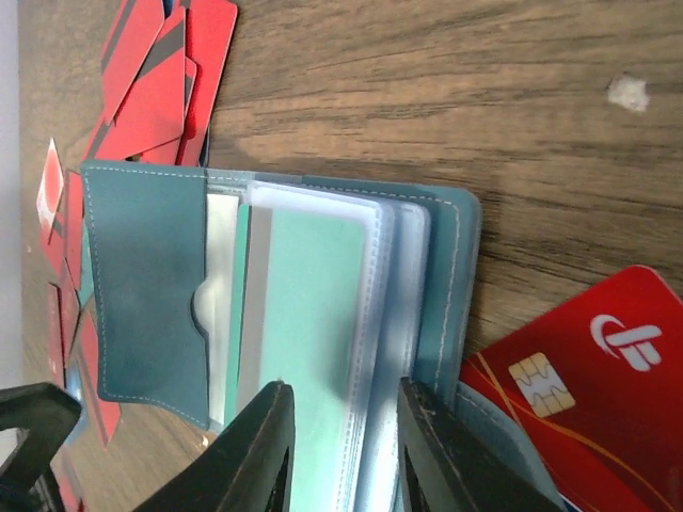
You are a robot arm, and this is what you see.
Work out how far the spot at pixel column 268, row 217 is from the spot at pixel column 88, row 29. Answer in meters. Number only.
=> 0.261
which one closer to camera, the spot at pixel column 543, row 451 or the spot at pixel column 180, row 48?
=> spot at pixel column 543, row 451
Estimate, in the real 3D scene, the distance from the spot at pixel column 619, row 109 to the spot at pixel column 543, row 451. Answer in meters. Number only.
=> 0.065
Which is more close to camera, the spot at pixel column 619, row 109 or the spot at pixel column 210, row 96?
=> spot at pixel column 619, row 109
Need depth of the spot at pixel column 376, row 481 from the camera. Answer in meters. Number only.
=> 0.096
Let me know the depth of the spot at pixel column 268, row 217. Answer in meters. Number only.
=> 0.113
